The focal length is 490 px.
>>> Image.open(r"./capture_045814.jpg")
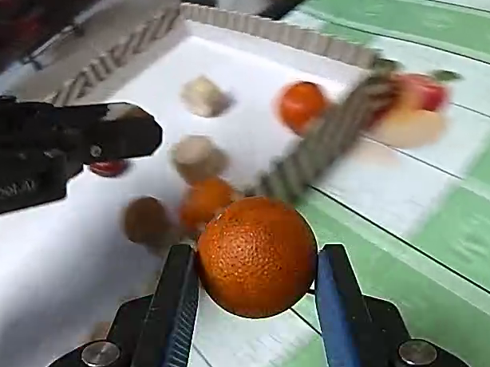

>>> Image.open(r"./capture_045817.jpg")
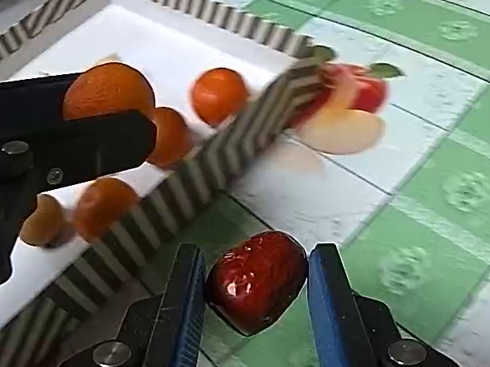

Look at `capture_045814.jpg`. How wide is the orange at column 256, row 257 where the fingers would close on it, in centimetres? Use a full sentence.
Width-wise, the orange at column 256, row 257 comes in at 3.0 centimetres.

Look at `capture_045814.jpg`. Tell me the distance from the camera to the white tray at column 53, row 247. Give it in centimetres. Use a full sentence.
Looking through the camera, the white tray at column 53, row 247 is about 30.4 centimetres away.

